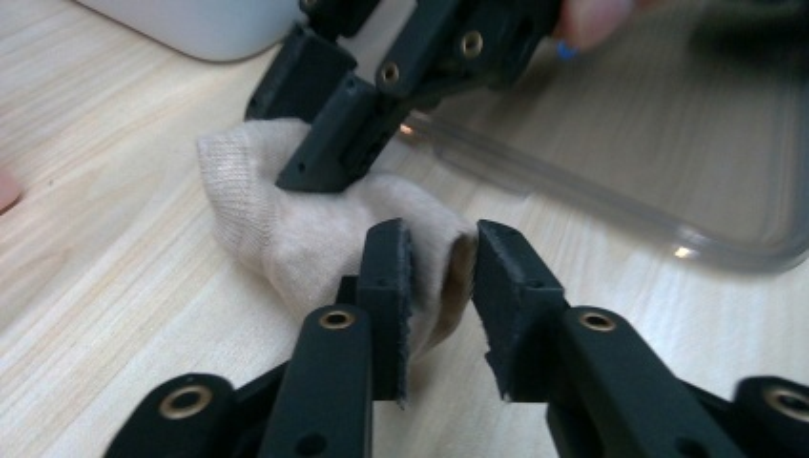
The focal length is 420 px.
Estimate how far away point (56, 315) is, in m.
0.129
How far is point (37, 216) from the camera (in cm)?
14.8
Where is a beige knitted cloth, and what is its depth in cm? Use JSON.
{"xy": [292, 233], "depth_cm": 9.7}
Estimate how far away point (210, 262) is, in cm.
14.2
